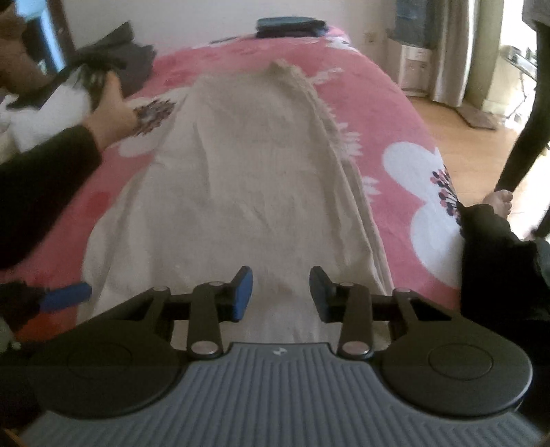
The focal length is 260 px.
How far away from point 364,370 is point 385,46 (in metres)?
1.95

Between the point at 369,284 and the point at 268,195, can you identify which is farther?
the point at 268,195

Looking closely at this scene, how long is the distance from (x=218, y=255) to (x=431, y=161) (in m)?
0.27

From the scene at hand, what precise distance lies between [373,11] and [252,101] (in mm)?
1605

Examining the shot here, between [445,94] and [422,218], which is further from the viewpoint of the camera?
[445,94]

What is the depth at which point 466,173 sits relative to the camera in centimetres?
101.8

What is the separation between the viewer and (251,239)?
0.20m

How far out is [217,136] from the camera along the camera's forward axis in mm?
286

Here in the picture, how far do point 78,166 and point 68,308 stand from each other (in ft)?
0.75

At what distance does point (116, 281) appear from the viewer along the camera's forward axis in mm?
183

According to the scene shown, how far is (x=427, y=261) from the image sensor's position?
0.19 m

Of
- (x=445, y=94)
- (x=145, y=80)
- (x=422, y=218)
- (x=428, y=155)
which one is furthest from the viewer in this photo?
(x=445, y=94)

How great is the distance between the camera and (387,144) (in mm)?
280

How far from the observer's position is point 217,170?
251 mm

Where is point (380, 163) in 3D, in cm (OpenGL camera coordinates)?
(10.9, 6.4, -26.0)

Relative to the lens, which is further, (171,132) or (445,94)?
(445,94)

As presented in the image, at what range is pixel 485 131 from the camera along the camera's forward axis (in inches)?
48.70

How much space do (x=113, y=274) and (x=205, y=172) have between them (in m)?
0.14

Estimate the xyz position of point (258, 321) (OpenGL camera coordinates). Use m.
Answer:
(-0.015, -0.067, -0.165)

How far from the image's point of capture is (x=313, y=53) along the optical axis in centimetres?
53.4

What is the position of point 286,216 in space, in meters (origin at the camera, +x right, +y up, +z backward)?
(0.006, 0.004, -0.213)

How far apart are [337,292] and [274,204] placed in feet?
0.44

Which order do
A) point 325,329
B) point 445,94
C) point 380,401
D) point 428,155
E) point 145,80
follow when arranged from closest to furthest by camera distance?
point 380,401 → point 325,329 → point 428,155 → point 145,80 → point 445,94
